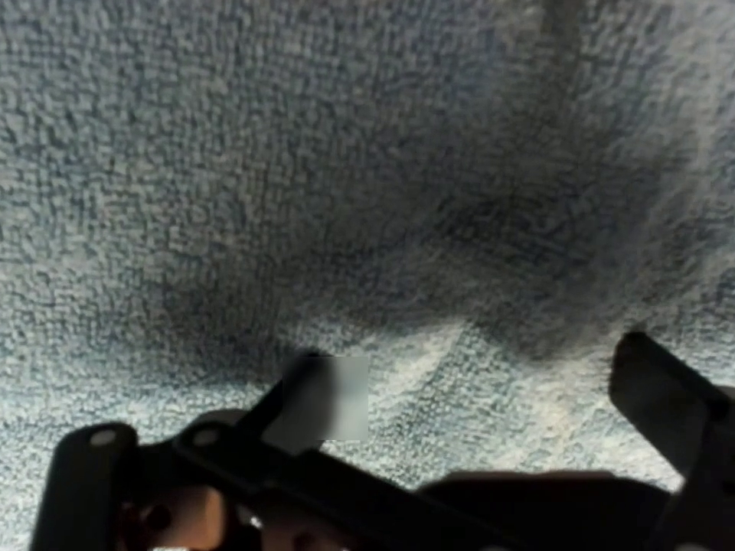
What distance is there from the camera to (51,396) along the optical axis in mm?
139

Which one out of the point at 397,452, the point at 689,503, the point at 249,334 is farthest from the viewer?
the point at 397,452

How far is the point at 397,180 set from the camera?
12.1cm

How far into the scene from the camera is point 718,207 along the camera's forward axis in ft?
0.44

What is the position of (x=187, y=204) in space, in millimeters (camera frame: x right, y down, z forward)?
(-38, -15, 118)

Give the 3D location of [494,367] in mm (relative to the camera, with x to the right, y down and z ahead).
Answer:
(35, 25, 153)

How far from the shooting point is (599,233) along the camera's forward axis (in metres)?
0.14

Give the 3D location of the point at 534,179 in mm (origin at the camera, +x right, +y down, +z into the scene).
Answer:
(37, -21, 125)

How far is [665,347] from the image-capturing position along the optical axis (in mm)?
157

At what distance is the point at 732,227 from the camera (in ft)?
0.46

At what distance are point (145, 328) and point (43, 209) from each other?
3.5 centimetres

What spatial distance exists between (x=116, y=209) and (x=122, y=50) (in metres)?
0.03

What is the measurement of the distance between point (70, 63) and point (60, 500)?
75 mm

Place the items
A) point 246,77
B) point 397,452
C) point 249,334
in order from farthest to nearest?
point 397,452 → point 249,334 → point 246,77

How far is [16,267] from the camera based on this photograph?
0.12 metres

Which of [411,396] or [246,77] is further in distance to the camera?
[411,396]

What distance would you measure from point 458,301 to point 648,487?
2.33 inches

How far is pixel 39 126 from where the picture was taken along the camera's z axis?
0.348 feet

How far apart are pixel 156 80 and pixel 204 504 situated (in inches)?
3.16

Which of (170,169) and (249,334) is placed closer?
(170,169)

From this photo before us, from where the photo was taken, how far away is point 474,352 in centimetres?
14.9

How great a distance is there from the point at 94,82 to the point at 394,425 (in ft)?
0.37

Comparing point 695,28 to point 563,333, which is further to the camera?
point 563,333
